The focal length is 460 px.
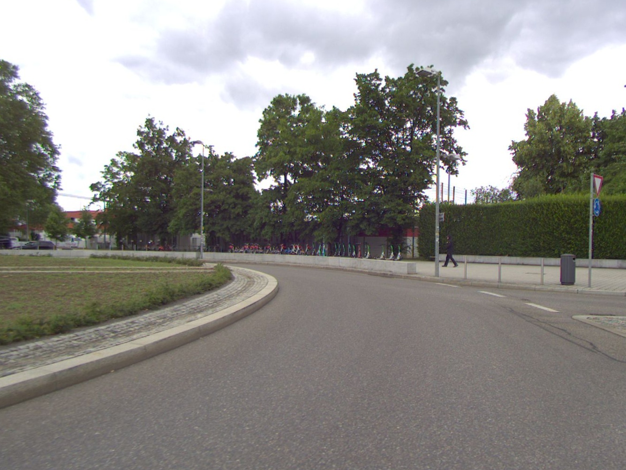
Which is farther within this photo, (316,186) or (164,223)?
(164,223)

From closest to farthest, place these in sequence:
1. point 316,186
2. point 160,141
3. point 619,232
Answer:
1. point 619,232
2. point 316,186
3. point 160,141

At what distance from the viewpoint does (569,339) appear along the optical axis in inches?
272

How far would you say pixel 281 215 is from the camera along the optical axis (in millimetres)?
44093

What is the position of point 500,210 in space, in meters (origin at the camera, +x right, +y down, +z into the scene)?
(12.00, -1.52, 29.43)

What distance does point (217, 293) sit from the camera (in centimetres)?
994

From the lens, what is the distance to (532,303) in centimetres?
1111

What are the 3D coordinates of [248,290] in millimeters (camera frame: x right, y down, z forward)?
(-1435, 1186, 10314)

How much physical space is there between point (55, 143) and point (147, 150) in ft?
35.0

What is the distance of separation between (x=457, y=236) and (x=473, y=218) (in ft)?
5.33

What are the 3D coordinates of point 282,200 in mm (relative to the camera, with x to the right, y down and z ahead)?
(-3009, -3297, 46048)

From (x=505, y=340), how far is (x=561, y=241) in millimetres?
23617

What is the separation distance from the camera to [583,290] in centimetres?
1431

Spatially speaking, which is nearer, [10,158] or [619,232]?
[619,232]

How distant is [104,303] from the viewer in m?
7.34

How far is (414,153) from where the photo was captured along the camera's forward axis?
32.6m

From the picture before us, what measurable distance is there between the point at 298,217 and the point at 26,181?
32.2 metres

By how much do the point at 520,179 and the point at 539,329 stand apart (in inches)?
1394

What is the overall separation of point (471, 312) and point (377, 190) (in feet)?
87.4

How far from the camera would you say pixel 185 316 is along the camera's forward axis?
7.13 meters

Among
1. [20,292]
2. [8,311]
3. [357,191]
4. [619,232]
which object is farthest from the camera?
[357,191]

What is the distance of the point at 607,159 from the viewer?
35585mm

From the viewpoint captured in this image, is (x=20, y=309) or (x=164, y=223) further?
(x=164, y=223)
